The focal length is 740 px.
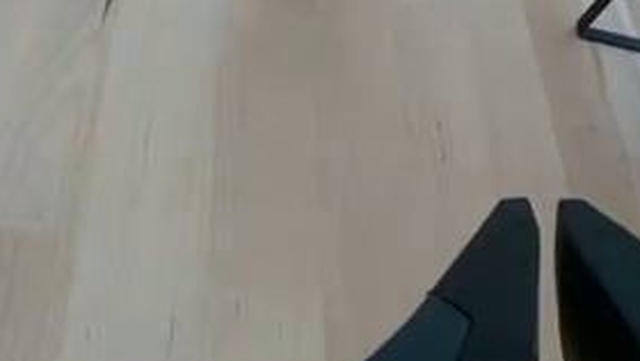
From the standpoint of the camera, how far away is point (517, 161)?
0.392 m

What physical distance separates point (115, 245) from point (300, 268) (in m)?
0.072

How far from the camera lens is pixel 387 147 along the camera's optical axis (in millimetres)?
371

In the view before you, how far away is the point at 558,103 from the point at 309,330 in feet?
0.691

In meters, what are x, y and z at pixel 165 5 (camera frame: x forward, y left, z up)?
(0.375, 0.073, 0.085)

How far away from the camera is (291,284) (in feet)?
1.048

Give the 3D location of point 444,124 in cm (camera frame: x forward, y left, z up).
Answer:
(38.9, -6.6, 2.9)

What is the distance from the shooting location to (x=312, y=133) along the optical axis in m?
0.361

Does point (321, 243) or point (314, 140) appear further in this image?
point (314, 140)

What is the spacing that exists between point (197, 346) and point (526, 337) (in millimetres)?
243

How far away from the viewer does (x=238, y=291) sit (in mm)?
312

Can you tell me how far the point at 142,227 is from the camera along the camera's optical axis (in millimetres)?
314

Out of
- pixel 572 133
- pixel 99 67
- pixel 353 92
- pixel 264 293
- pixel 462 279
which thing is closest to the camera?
pixel 462 279

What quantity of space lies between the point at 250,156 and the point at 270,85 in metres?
0.043

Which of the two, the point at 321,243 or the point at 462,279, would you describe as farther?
the point at 321,243

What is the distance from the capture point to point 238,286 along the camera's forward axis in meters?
0.313

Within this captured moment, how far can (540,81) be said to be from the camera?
16.96 inches

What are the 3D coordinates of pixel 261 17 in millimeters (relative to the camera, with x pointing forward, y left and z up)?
(389, 29, 84)

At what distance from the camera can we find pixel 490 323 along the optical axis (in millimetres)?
69

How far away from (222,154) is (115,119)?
46 mm

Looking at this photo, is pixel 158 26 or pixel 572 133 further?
pixel 572 133

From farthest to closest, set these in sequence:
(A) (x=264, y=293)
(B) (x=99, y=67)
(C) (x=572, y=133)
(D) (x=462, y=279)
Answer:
(C) (x=572, y=133) → (B) (x=99, y=67) → (A) (x=264, y=293) → (D) (x=462, y=279)

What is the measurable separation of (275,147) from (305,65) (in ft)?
0.177
